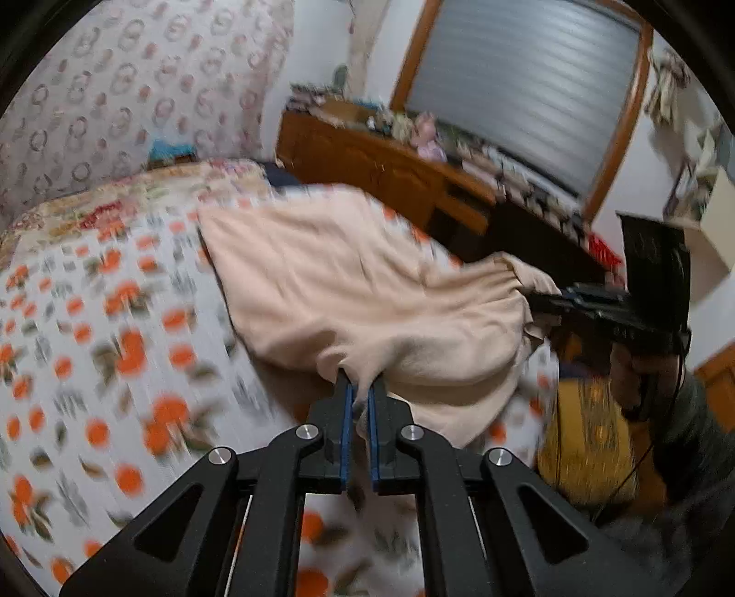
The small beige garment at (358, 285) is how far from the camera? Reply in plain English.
From the viewpoint of this photo, the small beige garment at (358, 285) is 0.248 metres away.
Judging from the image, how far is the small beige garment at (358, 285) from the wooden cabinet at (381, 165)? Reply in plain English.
The actual distance between the small beige garment at (358, 285) and the wooden cabinet at (381, 165) is close to 1.374 metres.
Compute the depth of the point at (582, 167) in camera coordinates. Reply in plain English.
The z-distance from the camera to the point at (582, 167) is 1.039 metres.
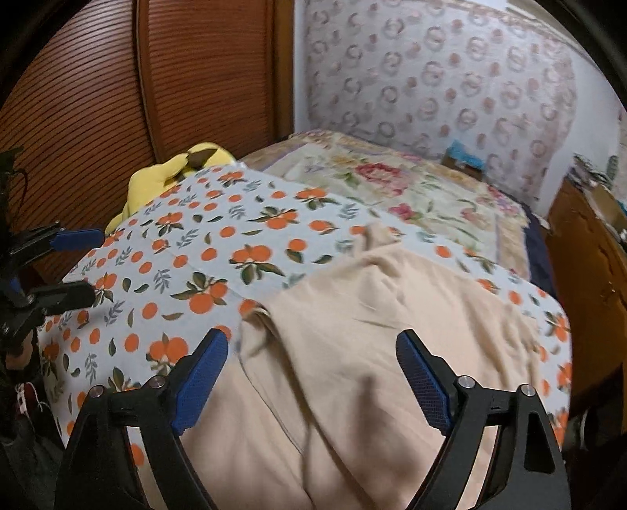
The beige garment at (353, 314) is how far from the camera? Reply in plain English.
From the viewpoint of this photo, the beige garment at (353, 314) is 0.174 metres away.
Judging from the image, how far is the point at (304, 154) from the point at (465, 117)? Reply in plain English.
The actual distance between the point at (304, 154) and the point at (465, 117) is close to 1.318 metres.
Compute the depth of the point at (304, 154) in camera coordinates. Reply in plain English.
The z-distance from the camera to the point at (304, 154) is 1.040 metres.
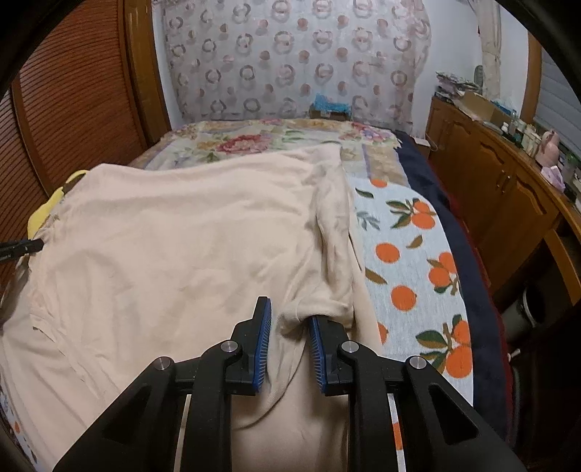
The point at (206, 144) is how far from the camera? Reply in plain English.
From the viewpoint of this photo, the point at (206, 144) is 1.007 metres away.
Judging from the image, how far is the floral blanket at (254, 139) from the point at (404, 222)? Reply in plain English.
The actual distance between the floral blanket at (254, 139) and the point at (404, 222) is close to 0.966 metres.
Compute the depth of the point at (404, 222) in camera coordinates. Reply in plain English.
The z-distance from the camera to the point at (404, 222) is 0.210 metres.
